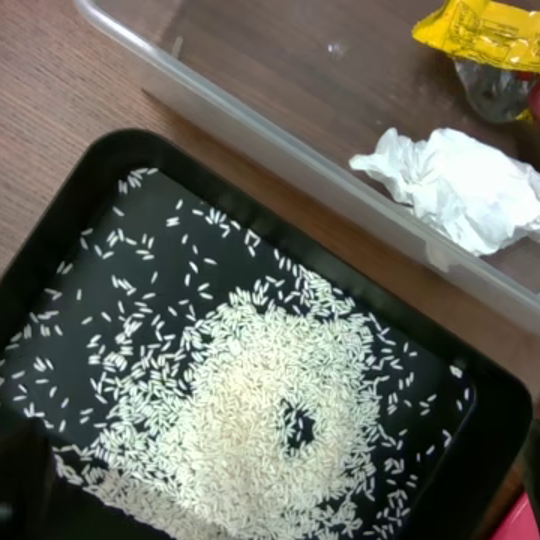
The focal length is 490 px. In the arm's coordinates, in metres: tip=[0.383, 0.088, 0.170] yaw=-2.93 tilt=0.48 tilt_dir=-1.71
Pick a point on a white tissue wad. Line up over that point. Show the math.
White tissue wad: pixel (476, 194)
Where the gripper would land: (233, 330)
Gap right in the image: about 0.124 m
Gap up in the image: about 0.075 m
Image right, in the arm's axes = (cos(yaw), sin(yaw)) = (cos(-2.93), sin(-2.93)) = (-0.978, -0.210)
Image up, in the arm's axes = (-sin(yaw), cos(yaw)) = (0.210, -0.978)
Move = gap right * image right + gap up * image up = 0.124 * (-0.978, -0.210) + 0.075 * (0.210, -0.978) = (-0.106, -0.099) m
Target = tip + move = (0.383, 0.088) + (-0.106, -0.099) = (0.277, -0.011) m
Distance to move = sqrt((-0.106)^2 + (-0.099)^2) = 0.145 m
Lined up before the move (within 0.02 m)? 0.145 >= 0.02, so no
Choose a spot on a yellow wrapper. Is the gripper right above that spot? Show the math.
Yellow wrapper: pixel (495, 35)
Where the gripper would land: (233, 330)
Gap right in the image: about 0.133 m
Gap up in the image: about 0.158 m
Image right, in the arm's axes = (cos(yaw), sin(yaw)) = (cos(-2.93), sin(-2.93)) = (-0.978, -0.210)
Image up, in the arm's axes = (-sin(yaw), cos(yaw)) = (0.210, -0.978)
Move = gap right * image right + gap up * image up = 0.133 * (-0.978, -0.210) + 0.158 * (0.210, -0.978) = (-0.097, -0.182) m
Target = tip + move = (0.383, 0.088) + (-0.097, -0.182) = (0.286, -0.094) m
Distance to move = sqrt((-0.097)^2 + (-0.182)^2) = 0.206 m
Lined up (within 0.02 m)? 0.206 >= 0.02, so no
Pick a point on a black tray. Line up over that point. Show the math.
Black tray: pixel (462, 473)
Where the gripper would land: (233, 330)
Gap right in the image: about 0.136 m
Gap up in the image: about -0.085 m
Image right, in the arm's axes = (cos(yaw), sin(yaw)) = (cos(-2.93), sin(-2.93)) = (-0.978, -0.210)
Image up, in the arm's axes = (-sin(yaw), cos(yaw)) = (0.210, -0.978)
Move = gap right * image right + gap up * image up = 0.136 * (-0.978, -0.210) + (-0.085) * (0.210, -0.978) = (-0.151, 0.055) m
Target = tip + move = (0.383, 0.088) + (-0.151, 0.055) = (0.232, 0.143) m
Distance to move = sqrt((-0.151)^2 + 0.055^2) = 0.161 m
Lined up before the move (within 0.02 m)? 0.161 >= 0.02, so no
